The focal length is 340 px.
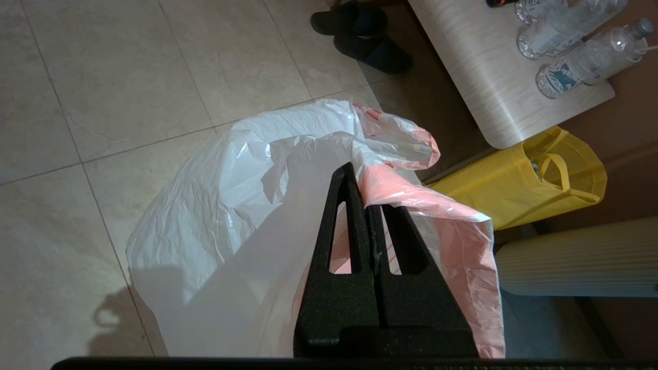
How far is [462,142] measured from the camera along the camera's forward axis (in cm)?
114.4

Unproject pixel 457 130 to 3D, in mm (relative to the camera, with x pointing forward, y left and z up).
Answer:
(1151, -454, 198)

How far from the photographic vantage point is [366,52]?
3.545 feet

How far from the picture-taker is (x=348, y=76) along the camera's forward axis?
1059 mm

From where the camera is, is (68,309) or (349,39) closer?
(68,309)

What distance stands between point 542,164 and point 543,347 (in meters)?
0.628

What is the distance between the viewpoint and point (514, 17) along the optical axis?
75.4 cm

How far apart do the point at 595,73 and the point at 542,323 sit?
767 mm

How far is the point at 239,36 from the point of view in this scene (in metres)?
0.969

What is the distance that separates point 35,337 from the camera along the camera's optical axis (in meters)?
0.654

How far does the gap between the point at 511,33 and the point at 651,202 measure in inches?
21.19

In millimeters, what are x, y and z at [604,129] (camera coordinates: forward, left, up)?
(862, -724, 153)

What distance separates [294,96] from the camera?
978 mm

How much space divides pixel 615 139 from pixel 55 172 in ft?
4.370

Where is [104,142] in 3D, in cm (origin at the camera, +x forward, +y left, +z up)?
(78.0, 51.1, 10.7)

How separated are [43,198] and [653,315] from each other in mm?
1612

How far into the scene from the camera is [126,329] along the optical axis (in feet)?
2.308

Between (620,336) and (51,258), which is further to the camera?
(620,336)

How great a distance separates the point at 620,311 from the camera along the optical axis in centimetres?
104.9

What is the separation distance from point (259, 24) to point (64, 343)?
0.916 m
